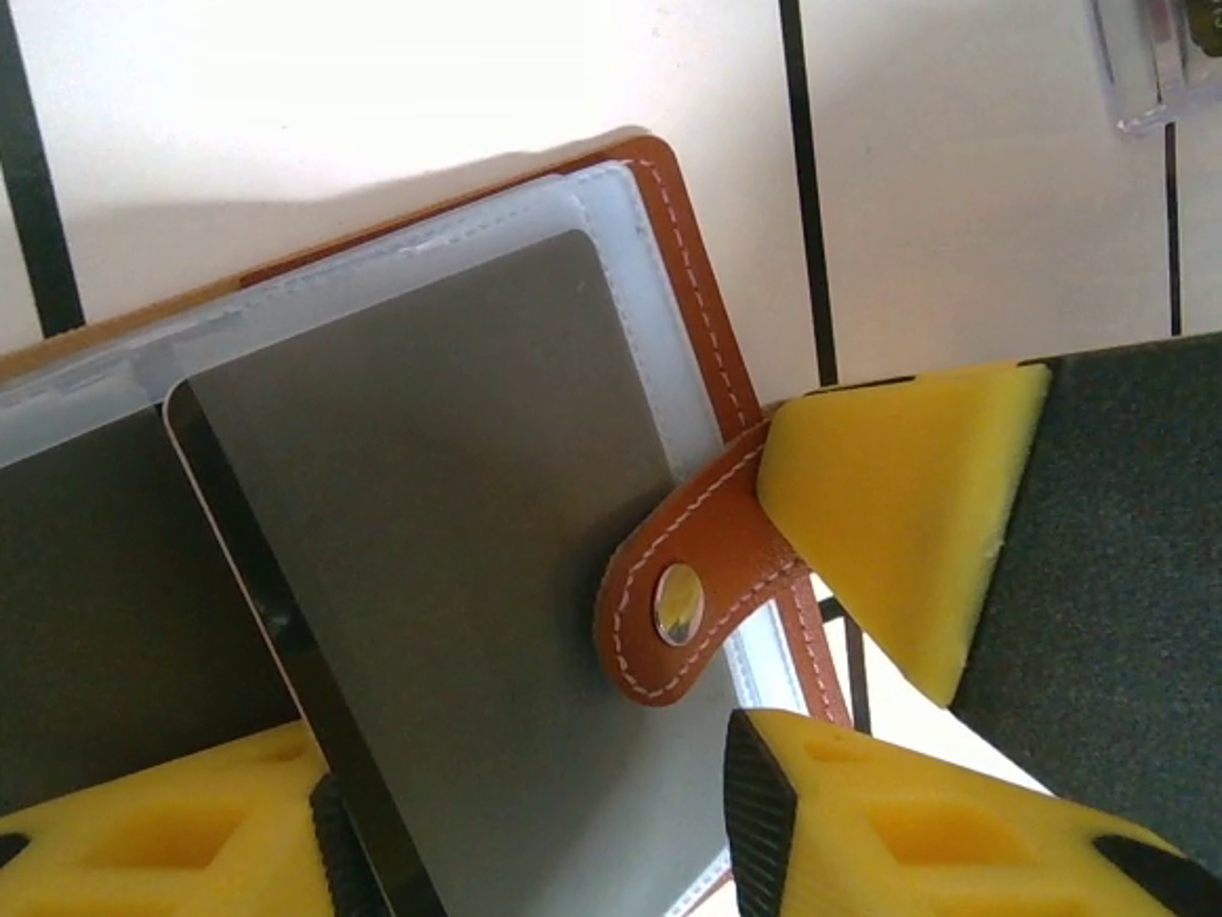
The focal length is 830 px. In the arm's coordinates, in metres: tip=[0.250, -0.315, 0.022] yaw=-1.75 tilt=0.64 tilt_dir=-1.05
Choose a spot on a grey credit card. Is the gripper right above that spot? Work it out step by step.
Grey credit card: pixel (421, 474)
Where the gripper would land: (557, 743)
Offset right in the picture ≈ -0.016 m
Offset up in the picture ≈ 0.032 m
Picture right, in the arm's axes = (cos(yaw), sin(yaw)) = (cos(-1.75), sin(-1.75)) = (-0.178, -0.984)
Picture up, in the arm's axes = (-sin(yaw), cos(yaw)) = (0.984, -0.178)
Move = offset right · picture right + offset up · picture up = -0.016 · (-0.178, -0.984) + 0.032 · (0.984, -0.178) = (0.034, 0.010) m
Goal = tip + move = (0.250, -0.315) + (0.034, 0.010) = (0.284, -0.305) m
Distance to move = √(0.034² + 0.010²) = 0.035 m
Lined up (within 0.02 m)? 0.035 ≥ 0.02, so no
